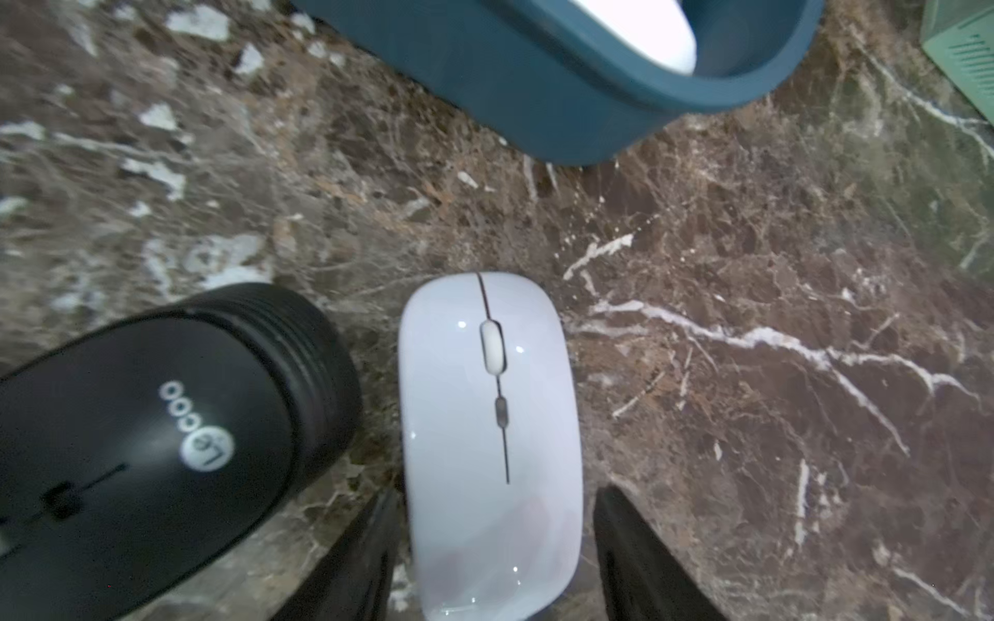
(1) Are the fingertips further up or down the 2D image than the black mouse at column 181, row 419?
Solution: The fingertips are further down in the 2D image.
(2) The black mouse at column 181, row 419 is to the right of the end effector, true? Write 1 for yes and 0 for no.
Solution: 0
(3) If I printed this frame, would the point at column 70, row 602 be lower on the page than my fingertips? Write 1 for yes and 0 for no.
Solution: 1.
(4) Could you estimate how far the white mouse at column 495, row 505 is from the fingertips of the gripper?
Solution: Distance from the claw tips to the white mouse at column 495, row 505 is estimated at 0.7 cm.
